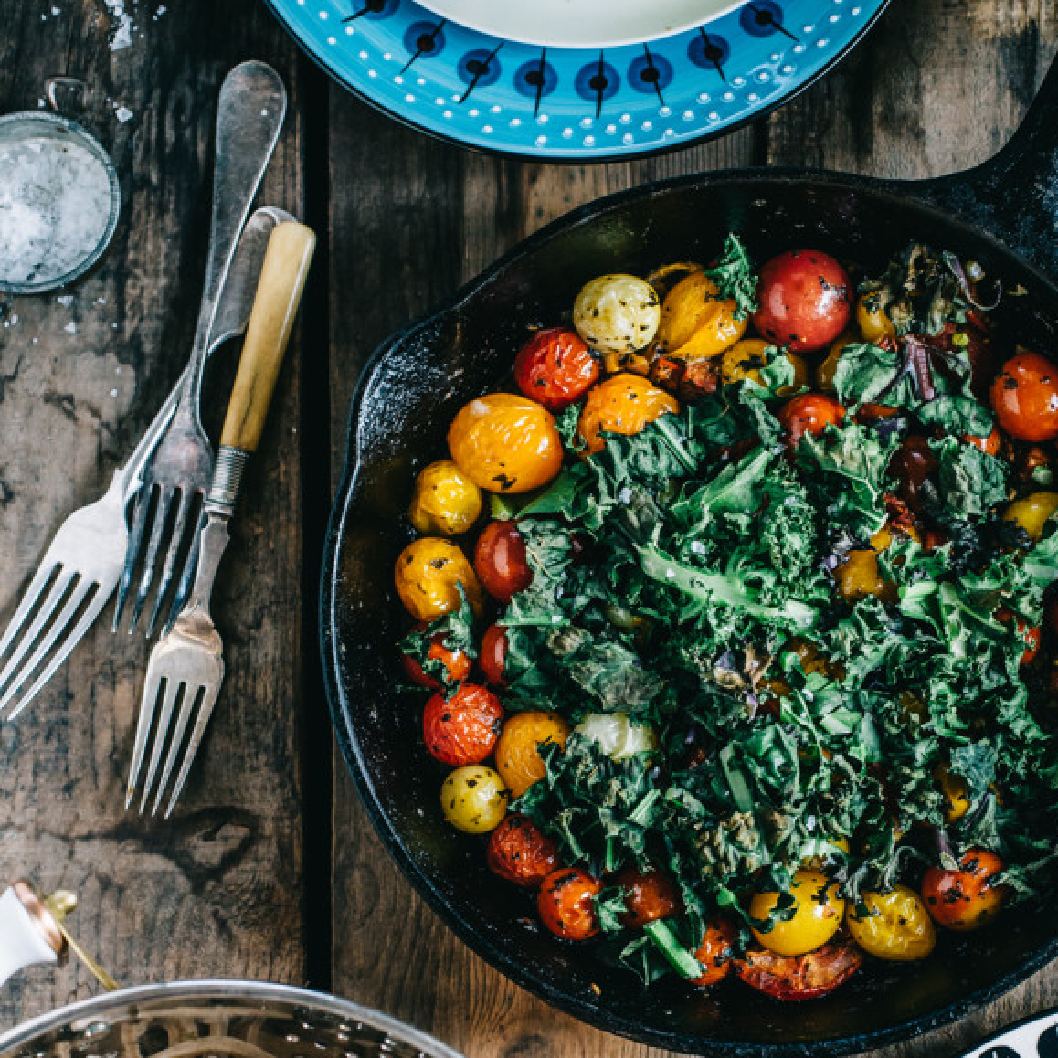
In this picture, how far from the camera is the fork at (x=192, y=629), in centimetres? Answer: 61.8 cm or so.
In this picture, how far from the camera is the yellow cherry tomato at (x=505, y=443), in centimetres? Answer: 57.2 cm or so.
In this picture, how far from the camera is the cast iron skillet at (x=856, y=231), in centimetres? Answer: 57.7 cm or so.
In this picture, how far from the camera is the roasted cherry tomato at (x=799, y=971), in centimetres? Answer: 57.6 cm or so.
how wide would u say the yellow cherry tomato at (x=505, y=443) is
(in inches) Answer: Around 1.2 in, I'd say.
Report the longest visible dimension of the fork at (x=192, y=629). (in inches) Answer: Approximately 7.9 in.
